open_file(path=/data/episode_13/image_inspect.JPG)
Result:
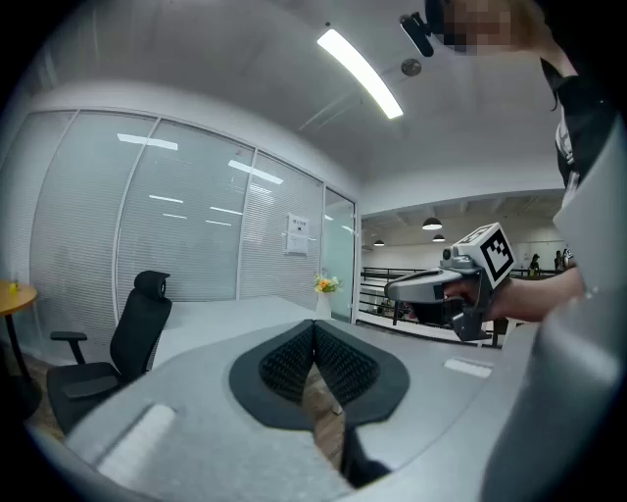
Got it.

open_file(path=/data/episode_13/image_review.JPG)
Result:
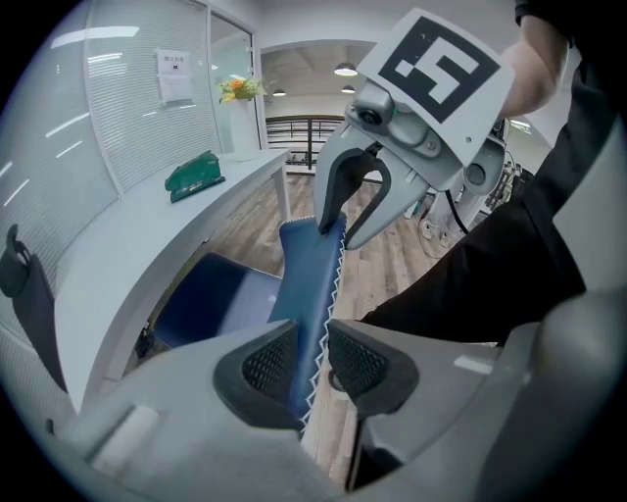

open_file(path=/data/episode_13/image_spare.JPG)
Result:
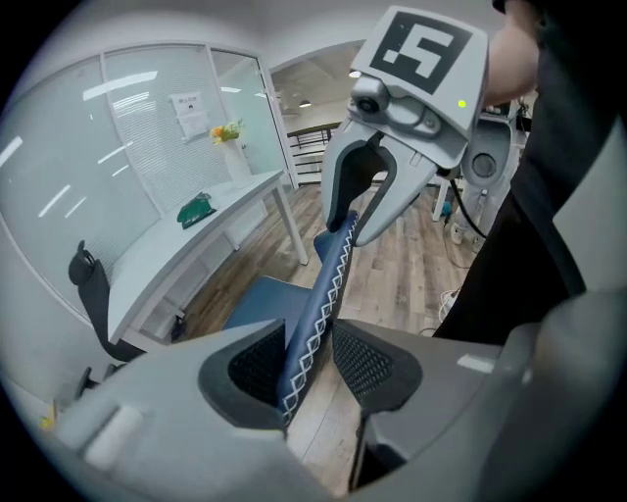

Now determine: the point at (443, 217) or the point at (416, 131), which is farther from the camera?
Of the point at (443, 217) and the point at (416, 131), the more remote from the camera is the point at (443, 217).

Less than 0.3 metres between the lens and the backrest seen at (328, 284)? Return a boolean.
true

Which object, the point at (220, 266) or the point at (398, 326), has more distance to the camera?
Between the point at (220, 266) and the point at (398, 326), the one lying at greater depth is the point at (220, 266).

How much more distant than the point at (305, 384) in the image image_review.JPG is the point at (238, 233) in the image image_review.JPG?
Seen from the camera, the point at (238, 233) in the image image_review.JPG lies further off than the point at (305, 384) in the image image_review.JPG by about 1.32 metres.

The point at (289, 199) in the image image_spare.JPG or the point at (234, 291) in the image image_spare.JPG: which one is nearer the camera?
Of the point at (289, 199) in the image image_spare.JPG and the point at (234, 291) in the image image_spare.JPG, the one in front from the camera's view is the point at (234, 291) in the image image_spare.JPG.

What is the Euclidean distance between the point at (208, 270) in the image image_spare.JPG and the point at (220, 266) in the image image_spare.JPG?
The point at (208, 270) in the image image_spare.JPG and the point at (220, 266) in the image image_spare.JPG are 0.15 metres apart.

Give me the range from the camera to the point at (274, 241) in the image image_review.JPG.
The camera's distance to the point at (274, 241) in the image image_review.JPG comes out to 1.31 metres.

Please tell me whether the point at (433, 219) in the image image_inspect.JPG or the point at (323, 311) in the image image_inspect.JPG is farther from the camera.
Depth comparison of the point at (433, 219) in the image image_inspect.JPG and the point at (323, 311) in the image image_inspect.JPG: the farther is the point at (433, 219) in the image image_inspect.JPG.

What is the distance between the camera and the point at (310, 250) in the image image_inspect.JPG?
The distance between the lens and the point at (310, 250) in the image image_inspect.JPG is 2.03 metres.

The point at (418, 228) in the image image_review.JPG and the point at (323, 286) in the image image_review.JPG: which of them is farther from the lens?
Of the pair the point at (418, 228) in the image image_review.JPG and the point at (323, 286) in the image image_review.JPG, the one farther out is the point at (418, 228) in the image image_review.JPG.

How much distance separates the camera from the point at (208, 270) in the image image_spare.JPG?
The point at (208, 270) in the image image_spare.JPG lies at roughly 1.40 metres from the camera.

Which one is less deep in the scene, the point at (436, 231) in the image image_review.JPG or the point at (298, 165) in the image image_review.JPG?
Comparing how far the point at (436, 231) in the image image_review.JPG and the point at (298, 165) in the image image_review.JPG are from the camera, the nearer is the point at (436, 231) in the image image_review.JPG.

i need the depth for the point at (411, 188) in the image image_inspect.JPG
The scene depth at the point at (411, 188) in the image image_inspect.JPG is 2.23 metres.

